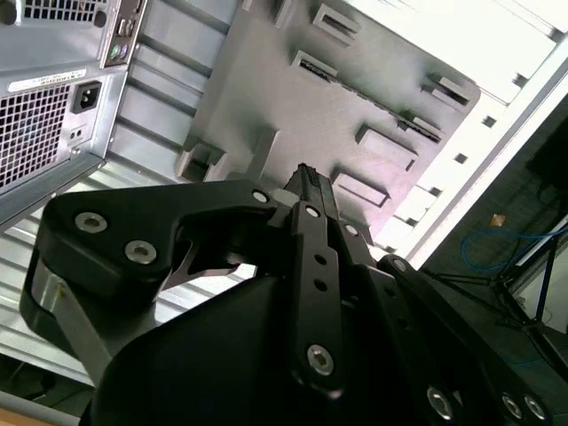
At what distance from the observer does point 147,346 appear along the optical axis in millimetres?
61

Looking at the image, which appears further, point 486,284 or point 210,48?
point 486,284

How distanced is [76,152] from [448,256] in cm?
128.2

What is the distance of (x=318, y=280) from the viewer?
0.088 m

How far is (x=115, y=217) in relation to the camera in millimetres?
81

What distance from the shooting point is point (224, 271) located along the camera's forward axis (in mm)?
114

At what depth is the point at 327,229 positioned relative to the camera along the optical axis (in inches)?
4.70

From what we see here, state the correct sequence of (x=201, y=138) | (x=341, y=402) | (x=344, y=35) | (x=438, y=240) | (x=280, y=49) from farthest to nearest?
1. (x=438, y=240)
2. (x=201, y=138)
3. (x=280, y=49)
4. (x=344, y=35)
5. (x=341, y=402)

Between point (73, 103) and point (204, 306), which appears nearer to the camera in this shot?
point (204, 306)

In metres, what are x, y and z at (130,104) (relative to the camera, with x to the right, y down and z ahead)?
(-0.144, -0.100, 0.330)

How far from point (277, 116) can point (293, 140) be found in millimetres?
27

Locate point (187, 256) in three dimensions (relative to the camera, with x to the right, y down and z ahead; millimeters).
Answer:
(-28, 14, 102)

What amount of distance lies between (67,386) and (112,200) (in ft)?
7.524

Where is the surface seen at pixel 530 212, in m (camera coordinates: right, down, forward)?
(0.854, 0.008, 1.201)

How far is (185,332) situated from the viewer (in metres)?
0.067

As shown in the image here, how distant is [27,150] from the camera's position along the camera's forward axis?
247mm

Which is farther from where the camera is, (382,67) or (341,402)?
(382,67)

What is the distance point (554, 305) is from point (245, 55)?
1431 millimetres

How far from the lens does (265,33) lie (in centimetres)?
29.0

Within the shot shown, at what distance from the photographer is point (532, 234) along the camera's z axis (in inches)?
48.77

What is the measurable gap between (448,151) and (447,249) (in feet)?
3.495

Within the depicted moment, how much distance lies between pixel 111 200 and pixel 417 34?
29.2 cm

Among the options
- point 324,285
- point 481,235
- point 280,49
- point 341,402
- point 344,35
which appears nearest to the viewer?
point 341,402
